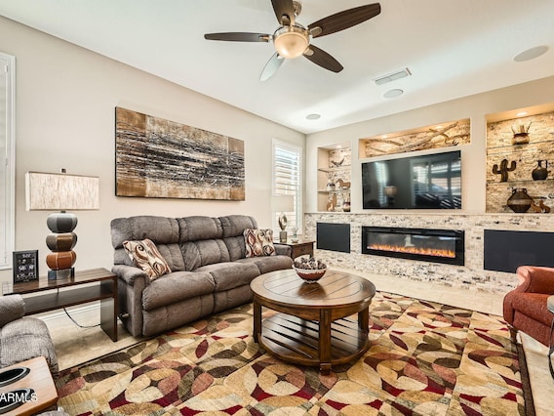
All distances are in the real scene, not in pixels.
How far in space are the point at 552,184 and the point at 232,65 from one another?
4652 millimetres

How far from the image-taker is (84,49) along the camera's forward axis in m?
3.04

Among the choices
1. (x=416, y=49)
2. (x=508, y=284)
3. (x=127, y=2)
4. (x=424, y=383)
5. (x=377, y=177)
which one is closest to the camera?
(x=424, y=383)

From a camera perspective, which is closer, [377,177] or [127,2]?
[127,2]

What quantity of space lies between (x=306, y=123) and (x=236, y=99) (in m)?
1.75

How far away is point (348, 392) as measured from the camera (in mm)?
1730

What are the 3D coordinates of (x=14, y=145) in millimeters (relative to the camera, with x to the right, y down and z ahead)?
(-2492, -590, 2603)

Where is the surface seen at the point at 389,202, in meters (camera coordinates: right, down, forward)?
(2.08, -0.10, 4.94)

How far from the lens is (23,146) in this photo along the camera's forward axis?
267cm

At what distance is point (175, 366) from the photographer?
2040 mm

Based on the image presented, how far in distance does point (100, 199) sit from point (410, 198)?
15.2ft

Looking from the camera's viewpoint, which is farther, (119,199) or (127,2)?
(119,199)

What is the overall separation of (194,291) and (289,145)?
12.9 feet

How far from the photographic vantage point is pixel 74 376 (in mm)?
1929

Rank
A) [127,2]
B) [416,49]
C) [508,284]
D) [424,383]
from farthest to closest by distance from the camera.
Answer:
[508,284] > [416,49] > [127,2] > [424,383]

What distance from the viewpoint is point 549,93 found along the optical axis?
11.6 ft

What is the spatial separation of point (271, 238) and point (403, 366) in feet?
8.24

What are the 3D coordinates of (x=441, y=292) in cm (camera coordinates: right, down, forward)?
(240, 123, 391)

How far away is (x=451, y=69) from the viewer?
3.38 m

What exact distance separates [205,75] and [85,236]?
2448 mm

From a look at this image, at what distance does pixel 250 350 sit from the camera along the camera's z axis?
7.42 feet

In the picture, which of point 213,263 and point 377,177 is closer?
point 213,263

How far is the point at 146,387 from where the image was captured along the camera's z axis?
5.93 ft
